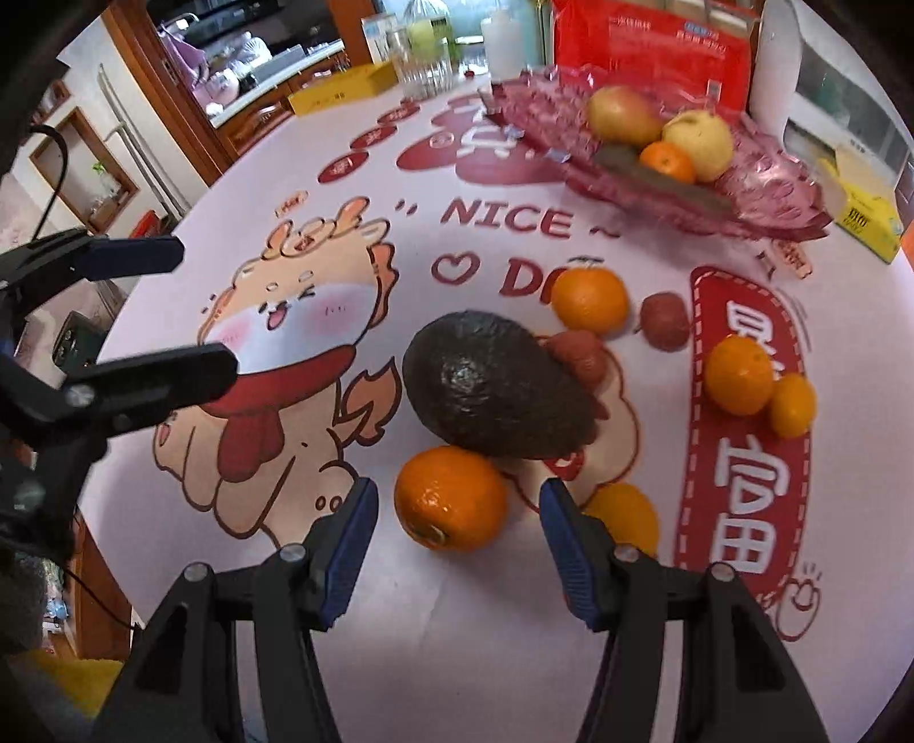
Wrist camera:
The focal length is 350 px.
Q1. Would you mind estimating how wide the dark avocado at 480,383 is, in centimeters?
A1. 5 centimeters

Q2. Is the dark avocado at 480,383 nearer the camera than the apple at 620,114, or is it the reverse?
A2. The dark avocado

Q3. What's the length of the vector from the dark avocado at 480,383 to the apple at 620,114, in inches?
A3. 10 inches

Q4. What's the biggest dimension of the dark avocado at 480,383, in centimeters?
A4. 7 centimeters

